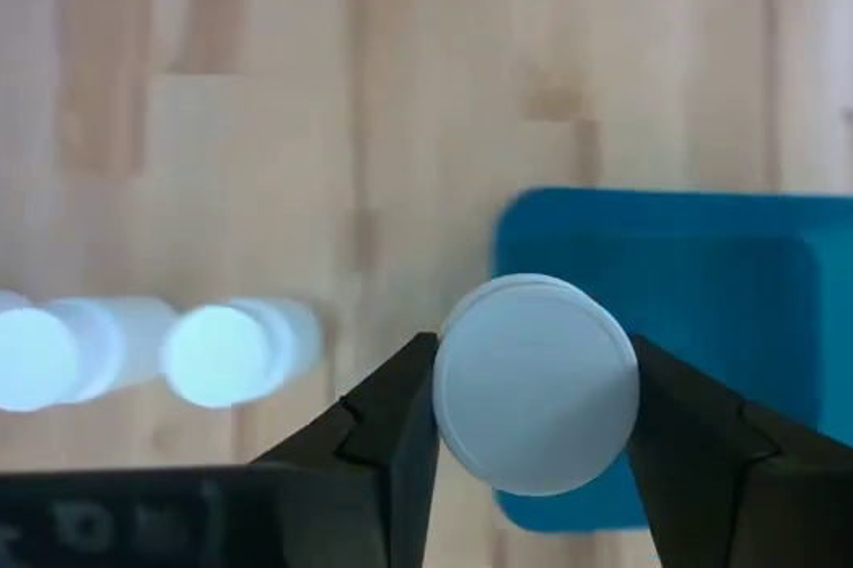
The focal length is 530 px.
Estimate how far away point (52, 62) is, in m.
0.252
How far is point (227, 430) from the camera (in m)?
0.253
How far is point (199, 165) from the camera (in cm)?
25.6
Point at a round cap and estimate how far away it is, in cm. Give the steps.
Position in the image: (536, 378)
Opposite edges: (535, 285), (535, 493)
Size in pixels = 493 - 285 = 208 px
Real size ≈ 3.7 cm
Distance from the camera = focal length · real size / size in pixels = 530 · 3.7 / 208 = 9.4 cm
